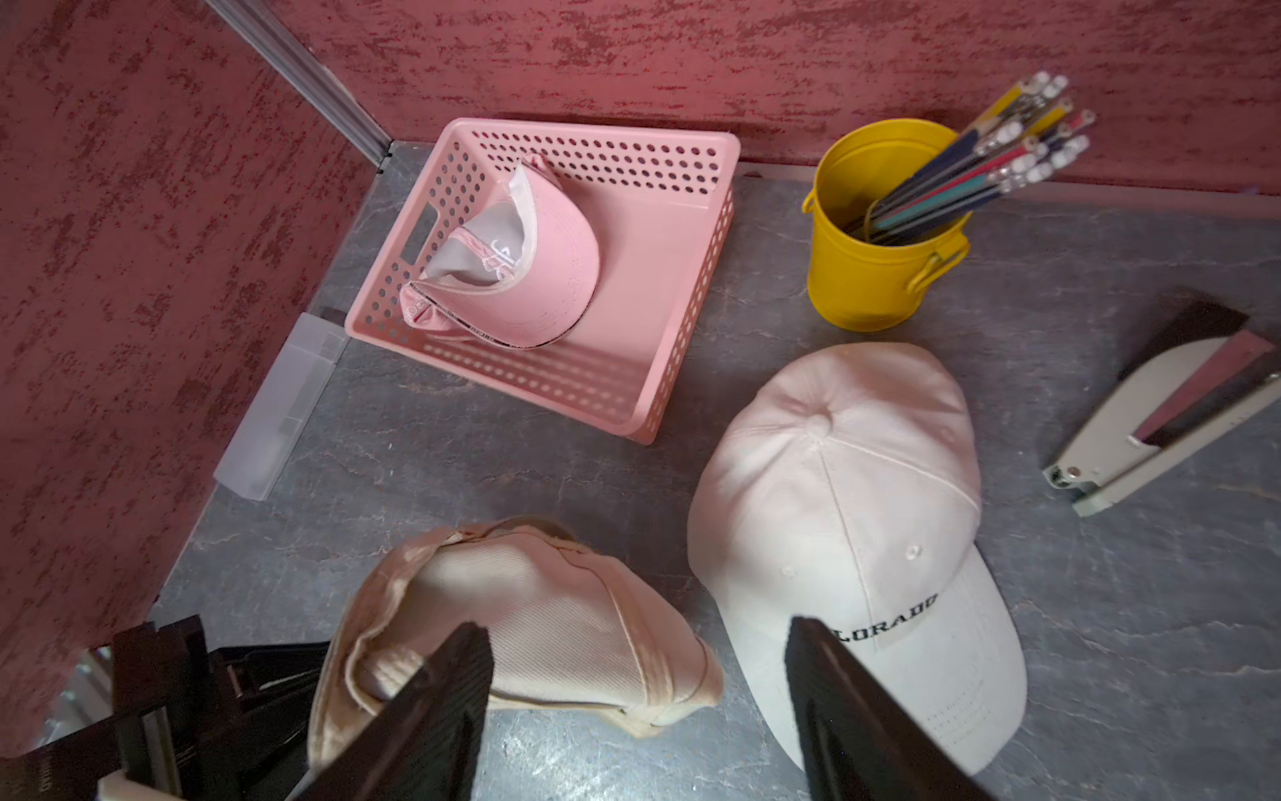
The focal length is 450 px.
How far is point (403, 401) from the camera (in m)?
0.510
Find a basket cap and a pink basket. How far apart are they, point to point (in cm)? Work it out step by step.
Basket cap: pixel (522, 310), depth ≈ 45.7 cm
Pink basket: pixel (647, 187), depth ≈ 46.3 cm
Offset in the image plane ≈ 17.3 cm
Depth offset = 46.3 − 45.7 = 0.6 cm
Straight-line distance = √(offset in the image plane² + depth offset²) = √(17.3² + 0.6²) = 17.3 cm
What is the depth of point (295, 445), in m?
0.543
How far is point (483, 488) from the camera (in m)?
0.443
